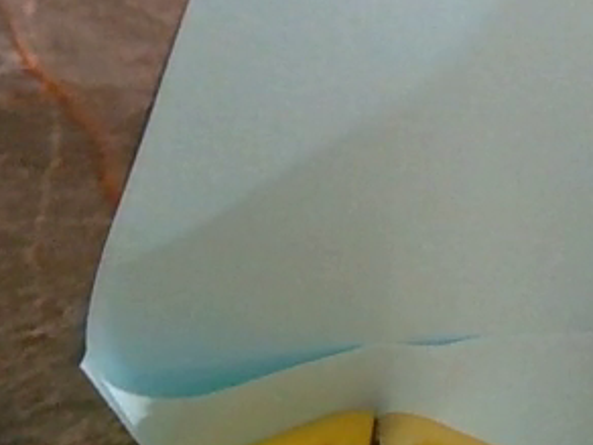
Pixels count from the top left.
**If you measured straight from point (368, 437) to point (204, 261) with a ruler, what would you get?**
0.029 m

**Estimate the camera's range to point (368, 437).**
0.085 m

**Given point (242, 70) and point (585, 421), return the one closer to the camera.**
point (242, 70)

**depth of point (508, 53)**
0.081 m

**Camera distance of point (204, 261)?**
0.071 m

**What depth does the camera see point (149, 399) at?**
0.074 m

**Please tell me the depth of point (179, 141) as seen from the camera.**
0.064 m

